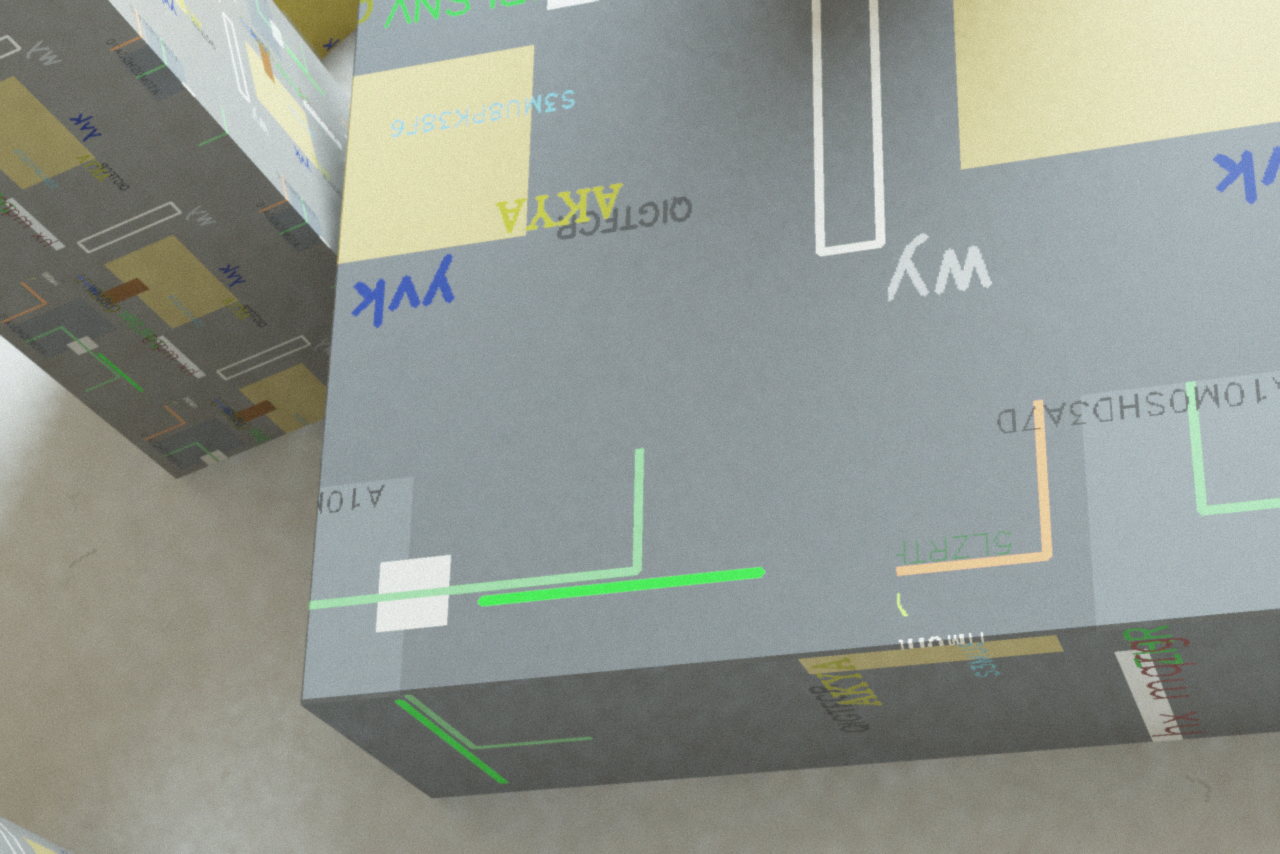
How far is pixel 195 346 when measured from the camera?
20.16 inches

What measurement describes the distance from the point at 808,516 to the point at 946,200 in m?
0.07

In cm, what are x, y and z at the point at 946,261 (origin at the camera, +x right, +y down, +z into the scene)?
(5.7, -3.1, 44.1)

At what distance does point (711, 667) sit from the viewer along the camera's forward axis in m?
0.42

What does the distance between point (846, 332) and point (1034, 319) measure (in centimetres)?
3.5

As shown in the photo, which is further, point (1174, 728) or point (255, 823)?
point (255, 823)

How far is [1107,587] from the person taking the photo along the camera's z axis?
0.41 meters

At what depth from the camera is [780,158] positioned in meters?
0.46

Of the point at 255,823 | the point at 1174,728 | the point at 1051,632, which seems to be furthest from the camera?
the point at 255,823

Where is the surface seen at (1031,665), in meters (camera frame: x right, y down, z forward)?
(0.069, 0.042, 0.419)

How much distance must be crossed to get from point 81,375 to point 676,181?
0.458 feet

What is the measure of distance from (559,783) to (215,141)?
14.8cm

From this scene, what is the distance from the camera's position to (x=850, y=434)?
432mm

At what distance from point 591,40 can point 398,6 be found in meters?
0.05

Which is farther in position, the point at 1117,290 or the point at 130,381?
the point at 130,381

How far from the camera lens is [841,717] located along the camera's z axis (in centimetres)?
44.7

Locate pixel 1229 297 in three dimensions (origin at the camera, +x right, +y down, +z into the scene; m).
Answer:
(0.105, -0.023, 0.420)

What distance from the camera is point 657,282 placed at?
0.46 m

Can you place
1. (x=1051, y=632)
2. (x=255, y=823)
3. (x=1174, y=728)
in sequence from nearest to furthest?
1. (x=1051, y=632)
2. (x=1174, y=728)
3. (x=255, y=823)

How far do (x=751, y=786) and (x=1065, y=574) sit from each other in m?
0.10

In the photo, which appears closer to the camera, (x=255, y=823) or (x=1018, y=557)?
(x=1018, y=557)

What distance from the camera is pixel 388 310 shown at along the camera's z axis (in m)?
0.48

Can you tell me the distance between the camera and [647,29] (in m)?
0.48
